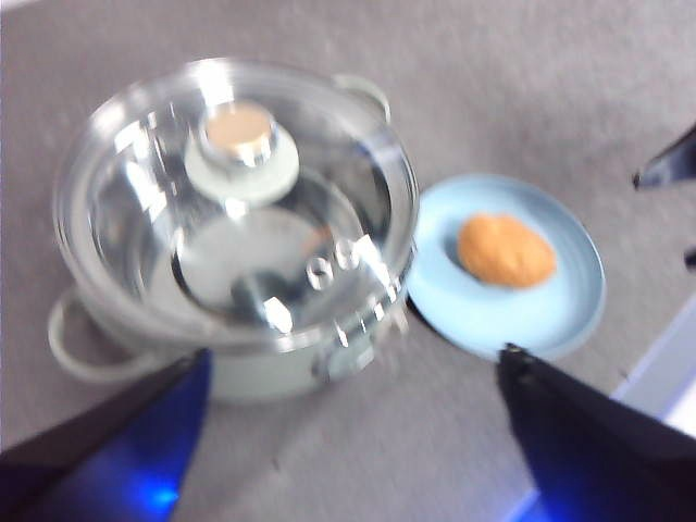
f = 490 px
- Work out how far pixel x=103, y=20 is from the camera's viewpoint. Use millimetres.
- 600mm
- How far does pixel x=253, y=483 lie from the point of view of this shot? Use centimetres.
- 7.4cm
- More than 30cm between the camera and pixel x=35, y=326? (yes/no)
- Yes
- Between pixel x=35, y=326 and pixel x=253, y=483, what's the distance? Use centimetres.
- 44.0cm
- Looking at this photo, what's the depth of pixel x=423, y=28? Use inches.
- 25.7in
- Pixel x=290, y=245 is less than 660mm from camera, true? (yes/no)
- Yes
